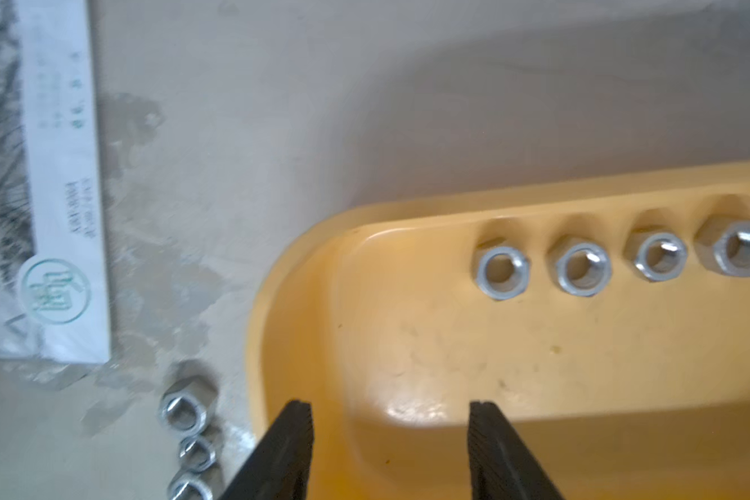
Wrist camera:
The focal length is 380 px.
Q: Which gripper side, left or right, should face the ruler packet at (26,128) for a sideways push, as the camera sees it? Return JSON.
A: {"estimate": "left"}
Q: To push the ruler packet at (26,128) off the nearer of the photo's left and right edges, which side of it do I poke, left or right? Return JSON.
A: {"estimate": "right"}
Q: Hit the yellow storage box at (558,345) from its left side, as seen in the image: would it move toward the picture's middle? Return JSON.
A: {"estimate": "no"}
